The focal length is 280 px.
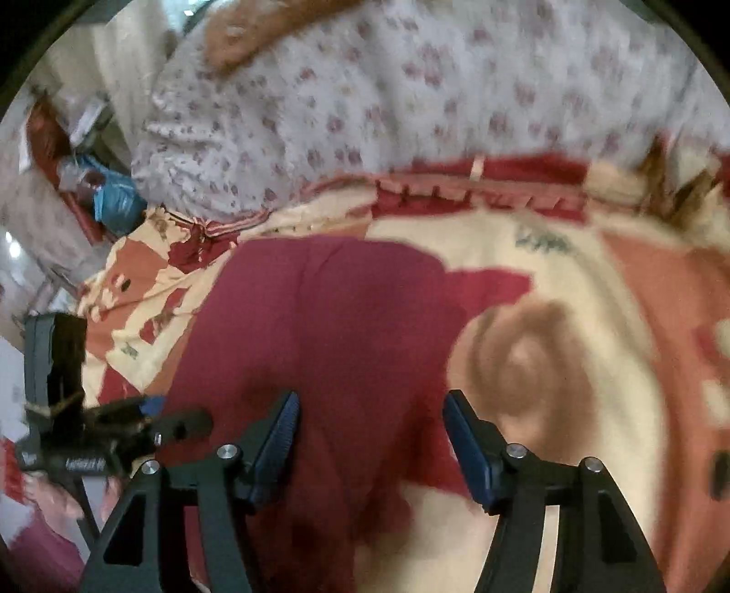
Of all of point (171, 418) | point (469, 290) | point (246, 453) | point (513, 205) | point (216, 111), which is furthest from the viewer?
point (216, 111)

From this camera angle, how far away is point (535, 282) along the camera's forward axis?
18.2cm

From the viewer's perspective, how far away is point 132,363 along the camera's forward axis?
373 mm

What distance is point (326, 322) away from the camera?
14.6cm

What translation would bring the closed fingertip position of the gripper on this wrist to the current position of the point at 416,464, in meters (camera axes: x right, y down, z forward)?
(0.024, 0.037, 0.003)

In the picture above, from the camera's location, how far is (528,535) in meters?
0.04

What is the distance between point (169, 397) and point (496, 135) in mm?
414

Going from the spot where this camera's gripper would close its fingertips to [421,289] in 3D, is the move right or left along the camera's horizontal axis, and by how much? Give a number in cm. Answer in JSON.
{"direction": "right", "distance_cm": 2.8}

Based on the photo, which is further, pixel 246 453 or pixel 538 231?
pixel 538 231

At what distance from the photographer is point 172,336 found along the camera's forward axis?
333mm

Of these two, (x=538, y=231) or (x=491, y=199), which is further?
(x=491, y=199)

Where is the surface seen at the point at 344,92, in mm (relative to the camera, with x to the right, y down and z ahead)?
(-33, -314, 287)

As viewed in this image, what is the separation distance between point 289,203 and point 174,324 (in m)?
0.26

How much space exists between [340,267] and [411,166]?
0.23 m

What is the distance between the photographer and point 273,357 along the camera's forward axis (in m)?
0.15

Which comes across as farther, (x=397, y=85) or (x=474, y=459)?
(x=397, y=85)

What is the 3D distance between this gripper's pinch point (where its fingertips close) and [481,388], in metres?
0.07

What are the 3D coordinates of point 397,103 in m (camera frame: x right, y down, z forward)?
(0.037, -0.275, 0.272)

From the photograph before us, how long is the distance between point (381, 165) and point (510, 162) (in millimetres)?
164

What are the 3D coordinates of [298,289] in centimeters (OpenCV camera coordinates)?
(-4.5, -2.1, 17.5)

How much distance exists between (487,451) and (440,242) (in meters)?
0.21

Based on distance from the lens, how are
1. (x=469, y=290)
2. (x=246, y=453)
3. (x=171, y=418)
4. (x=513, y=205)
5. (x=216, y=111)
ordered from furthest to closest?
(x=216, y=111) → (x=513, y=205) → (x=469, y=290) → (x=171, y=418) → (x=246, y=453)

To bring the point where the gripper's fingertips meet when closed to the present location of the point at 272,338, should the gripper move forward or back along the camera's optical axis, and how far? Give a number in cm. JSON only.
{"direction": "forward", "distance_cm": 2.8}

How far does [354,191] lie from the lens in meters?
0.35

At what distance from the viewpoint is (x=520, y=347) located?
0.15 metres

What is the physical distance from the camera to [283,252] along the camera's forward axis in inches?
8.49

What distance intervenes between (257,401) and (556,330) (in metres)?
0.19
